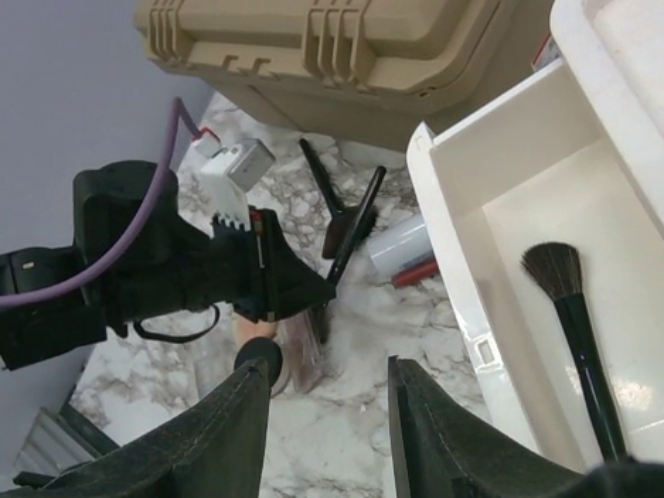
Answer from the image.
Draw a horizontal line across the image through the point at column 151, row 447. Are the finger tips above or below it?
Above
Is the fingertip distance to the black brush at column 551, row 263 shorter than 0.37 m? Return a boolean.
True
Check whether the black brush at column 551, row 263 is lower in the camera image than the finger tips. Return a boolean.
False
